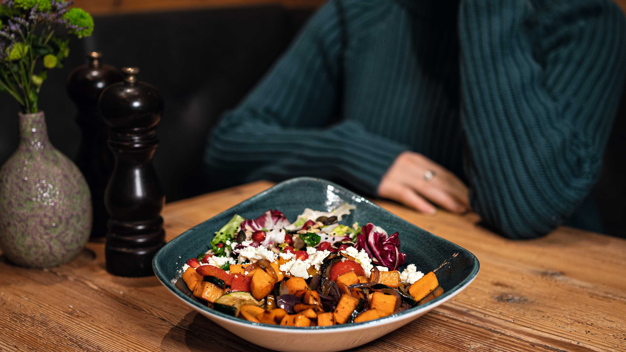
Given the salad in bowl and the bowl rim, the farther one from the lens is the salad in bowl.
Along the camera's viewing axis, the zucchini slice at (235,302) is 20 inches out.
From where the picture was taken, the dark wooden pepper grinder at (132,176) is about 25 inches away.
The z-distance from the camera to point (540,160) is 31 inches.
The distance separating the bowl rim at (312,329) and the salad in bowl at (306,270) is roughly 3 inches.
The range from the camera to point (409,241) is 23 inches.
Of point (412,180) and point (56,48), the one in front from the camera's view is point (56,48).
